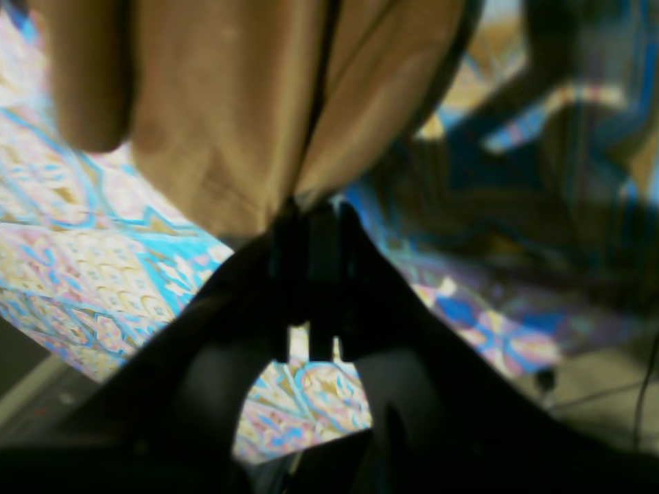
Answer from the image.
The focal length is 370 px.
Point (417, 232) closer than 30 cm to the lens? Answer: Yep
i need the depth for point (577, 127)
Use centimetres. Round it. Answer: 11 cm
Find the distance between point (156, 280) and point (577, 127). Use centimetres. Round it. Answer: 25 cm
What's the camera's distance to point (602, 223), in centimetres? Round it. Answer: 12 cm
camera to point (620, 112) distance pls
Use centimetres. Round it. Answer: 10 cm
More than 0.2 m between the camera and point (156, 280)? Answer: Yep
